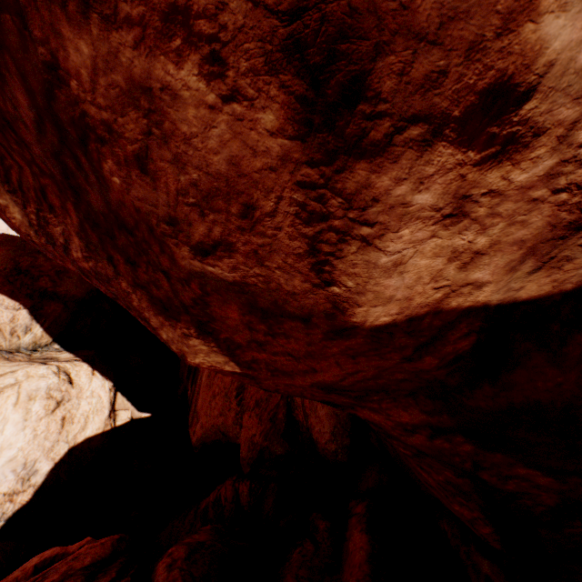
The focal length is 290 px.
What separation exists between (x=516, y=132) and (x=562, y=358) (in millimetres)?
1367

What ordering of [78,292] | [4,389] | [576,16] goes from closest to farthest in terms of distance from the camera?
[576,16], [4,389], [78,292]

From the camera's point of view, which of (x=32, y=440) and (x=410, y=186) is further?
(x=32, y=440)

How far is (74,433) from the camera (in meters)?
8.13

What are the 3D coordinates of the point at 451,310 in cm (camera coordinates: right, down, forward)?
(83, 10, 150)

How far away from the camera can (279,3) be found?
841 millimetres

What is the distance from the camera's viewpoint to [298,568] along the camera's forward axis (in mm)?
4551

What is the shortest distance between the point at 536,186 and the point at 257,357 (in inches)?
85.6

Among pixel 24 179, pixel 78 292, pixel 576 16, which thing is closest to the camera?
pixel 576 16

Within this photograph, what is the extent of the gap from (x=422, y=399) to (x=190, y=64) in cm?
251

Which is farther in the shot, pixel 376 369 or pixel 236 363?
pixel 236 363

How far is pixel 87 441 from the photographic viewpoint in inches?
333

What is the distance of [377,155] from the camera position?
39.6 inches

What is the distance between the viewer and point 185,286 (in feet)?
6.54

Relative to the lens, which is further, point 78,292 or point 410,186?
point 78,292

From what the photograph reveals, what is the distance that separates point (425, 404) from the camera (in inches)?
91.0

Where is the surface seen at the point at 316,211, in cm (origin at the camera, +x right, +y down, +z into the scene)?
(11, -33, 119)

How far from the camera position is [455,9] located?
743 millimetres

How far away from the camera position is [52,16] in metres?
1.12

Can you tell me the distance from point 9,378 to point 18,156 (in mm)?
8036

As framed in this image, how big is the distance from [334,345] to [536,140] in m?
1.30

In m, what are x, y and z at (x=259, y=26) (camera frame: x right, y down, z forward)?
(-0.10, -0.80, 0.89)

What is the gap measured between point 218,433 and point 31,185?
355 inches
